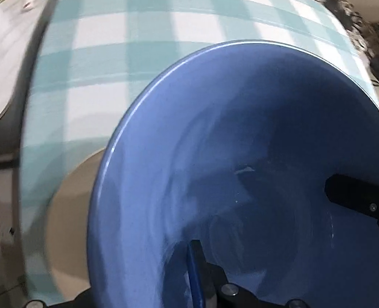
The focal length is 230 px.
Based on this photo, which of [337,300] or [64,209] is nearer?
[337,300]

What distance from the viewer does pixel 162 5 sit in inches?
12.13

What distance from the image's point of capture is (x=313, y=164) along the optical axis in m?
0.13

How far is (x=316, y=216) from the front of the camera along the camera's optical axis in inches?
5.32

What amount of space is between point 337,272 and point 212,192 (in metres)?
0.11

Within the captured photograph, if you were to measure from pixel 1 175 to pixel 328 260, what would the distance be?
81.6 centimetres

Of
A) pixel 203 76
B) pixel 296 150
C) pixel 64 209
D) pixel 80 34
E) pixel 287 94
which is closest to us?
pixel 203 76

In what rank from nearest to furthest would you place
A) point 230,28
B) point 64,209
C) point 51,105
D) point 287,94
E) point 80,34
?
point 287,94
point 64,209
point 51,105
point 80,34
point 230,28

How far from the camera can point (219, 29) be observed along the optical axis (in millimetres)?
313

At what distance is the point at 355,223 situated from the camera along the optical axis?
11.5cm

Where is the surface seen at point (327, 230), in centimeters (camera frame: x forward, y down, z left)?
(13.1, 4.9, -10.0)

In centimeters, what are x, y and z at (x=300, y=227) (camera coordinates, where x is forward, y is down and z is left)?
(13.6, 4.8, -7.8)

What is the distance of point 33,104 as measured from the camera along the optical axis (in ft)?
0.73

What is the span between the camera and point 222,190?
0.13 metres

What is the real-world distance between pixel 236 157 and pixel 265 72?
5.3cm

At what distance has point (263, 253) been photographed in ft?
0.42

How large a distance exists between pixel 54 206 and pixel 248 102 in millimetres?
171

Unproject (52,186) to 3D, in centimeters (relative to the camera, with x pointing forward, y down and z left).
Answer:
(20.4, 3.1, 14.4)

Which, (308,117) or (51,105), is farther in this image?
(51,105)

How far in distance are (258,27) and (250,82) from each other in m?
0.31

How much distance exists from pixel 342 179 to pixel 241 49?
0.10m

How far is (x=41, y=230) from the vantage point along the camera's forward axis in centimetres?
18.8

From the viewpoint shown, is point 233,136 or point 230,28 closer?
point 233,136
